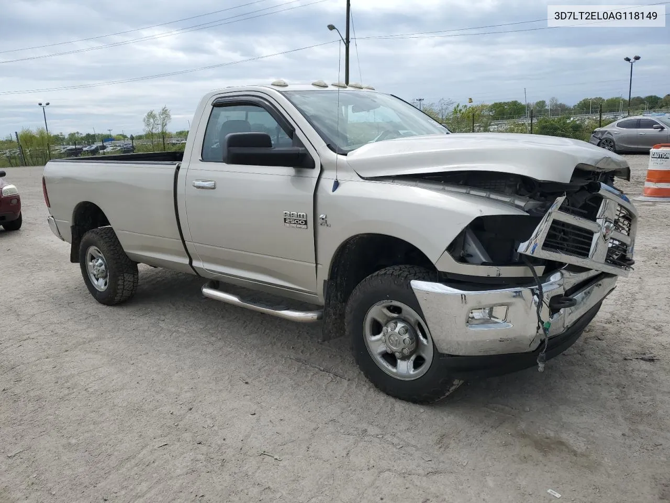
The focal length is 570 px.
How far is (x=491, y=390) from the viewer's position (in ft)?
12.3

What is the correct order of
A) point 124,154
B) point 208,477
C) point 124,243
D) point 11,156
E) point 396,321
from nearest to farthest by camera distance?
point 208,477 < point 396,321 < point 124,243 < point 124,154 < point 11,156

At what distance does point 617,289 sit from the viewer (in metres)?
5.58

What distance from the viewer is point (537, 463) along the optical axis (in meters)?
2.94

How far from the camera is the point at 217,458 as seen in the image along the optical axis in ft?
10.1

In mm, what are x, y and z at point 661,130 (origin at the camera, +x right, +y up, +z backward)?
(10489, 3878, -18266)

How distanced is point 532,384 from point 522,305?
42.2 inches

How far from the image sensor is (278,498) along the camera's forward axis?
2750 millimetres

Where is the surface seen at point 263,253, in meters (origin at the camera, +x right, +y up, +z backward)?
(-0.53, -0.01, -4.21)

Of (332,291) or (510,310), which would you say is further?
(332,291)

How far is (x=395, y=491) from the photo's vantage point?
2764 mm

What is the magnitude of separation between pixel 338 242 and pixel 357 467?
1387 mm

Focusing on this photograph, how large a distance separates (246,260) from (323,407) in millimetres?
1355

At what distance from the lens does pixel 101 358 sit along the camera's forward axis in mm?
4496

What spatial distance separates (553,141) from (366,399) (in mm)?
1965

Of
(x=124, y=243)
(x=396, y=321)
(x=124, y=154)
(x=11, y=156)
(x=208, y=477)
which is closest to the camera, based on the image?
(x=208, y=477)

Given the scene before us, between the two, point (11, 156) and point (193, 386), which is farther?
point (11, 156)

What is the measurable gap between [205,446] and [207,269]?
189 cm

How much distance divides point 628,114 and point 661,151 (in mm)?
22237

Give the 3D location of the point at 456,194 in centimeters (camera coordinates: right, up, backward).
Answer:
(68, 32, -318)

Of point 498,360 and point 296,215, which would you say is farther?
point 296,215

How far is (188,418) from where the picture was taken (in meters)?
3.53

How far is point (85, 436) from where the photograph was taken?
336 cm
